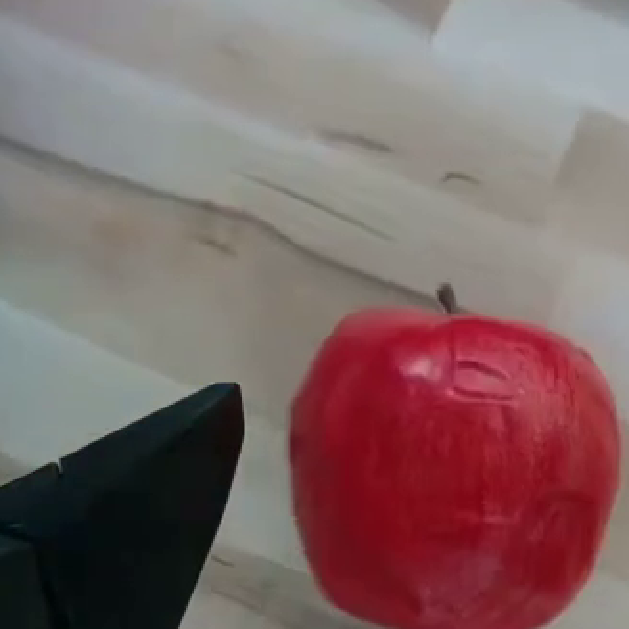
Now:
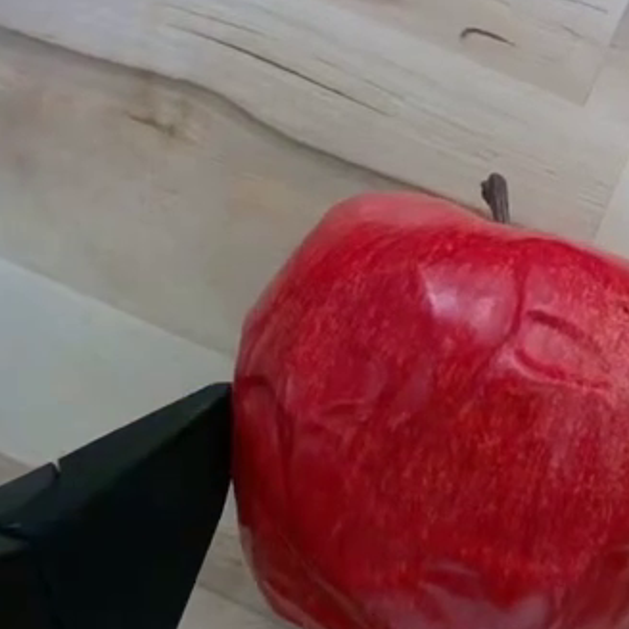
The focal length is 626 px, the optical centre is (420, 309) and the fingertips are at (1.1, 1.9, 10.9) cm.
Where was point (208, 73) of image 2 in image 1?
[253, 206]
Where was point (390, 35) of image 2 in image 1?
[390, 178]
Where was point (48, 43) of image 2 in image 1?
[136, 184]
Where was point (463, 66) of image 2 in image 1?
[444, 200]
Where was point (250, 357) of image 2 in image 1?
[298, 424]
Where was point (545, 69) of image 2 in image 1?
[505, 203]
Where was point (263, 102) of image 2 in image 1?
[294, 227]
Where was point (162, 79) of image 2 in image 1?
[219, 210]
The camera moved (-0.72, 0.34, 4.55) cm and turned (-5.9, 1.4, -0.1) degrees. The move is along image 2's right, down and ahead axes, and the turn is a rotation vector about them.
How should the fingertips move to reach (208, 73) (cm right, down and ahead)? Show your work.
In image 1: (253, 206)
Lens distortion: small
Corrected for the turn = (253, 206) rotated by (5.9, -1.4, 0.1) degrees = (233, 137)
Parallax in y = 137 − 73 = 64 px
Pixels from centre = 137 − 309 = -172 px
Depth = (focal length × move down − pixels from centre × move ahead) ÷ parallax = (626 × 0.34 − (-172) × 4.55) ÷ 64 = (212.84 − (-782.6)) ÷ 64 = 995.44 ÷ 64 = 15.6 cm
Right of the camera = (x − centre x) × depth ÷ focal length = (208 − 420) × 15.6 ÷ 626 = -5.3 cm
Down from the camera = (y − centre y) × depth ÷ focal length = (73 − 309) × 15.6 ÷ 626 = -5.9 cm
From the fingertips = (right, down, depth) − fingertips = (-5.3, -5.9, 15.6) − (1.1, 1.9, 10.9) = (-6.4, -7.8, 4.7) cm
Is that point where the fingertips would close? no
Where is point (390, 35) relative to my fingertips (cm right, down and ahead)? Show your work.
In image 1: (390, 178)
Lens distortion: small
Corrected for the turn = (390, 178) rotated by (5.9, -1.4, 0.1) degrees = (374, 109)
Parallax in y = 109 − 35 = 74 px
Pixels from centre = 109 − 309 = -200 px
Depth = (focal length × move down − pixels from centre × move ahead) ÷ parallax = (626 × 0.34 − (-200) × 4.55) ÷ 74 = (212.84 − (-910)) ÷ 74 = 1122.84 ÷ 74 = 15.2 cm
Right of the camera = (x − centre x) × depth ÷ focal length = (390 − 420) × 15.2 ÷ 626 = -0.7 cm
Down from the camera = (y − centre y) × depth ÷ focal length = (35 − 309) × 15.2 ÷ 626 = -6.7 cm
From the fingertips = (right, down, depth) − fingertips = (-0.7, -6.7, 15.2) − (1.1, 1.9, 10.9) = (-1.8, -8.6, 4.3) cm
Is that point where the fingertips would close? no
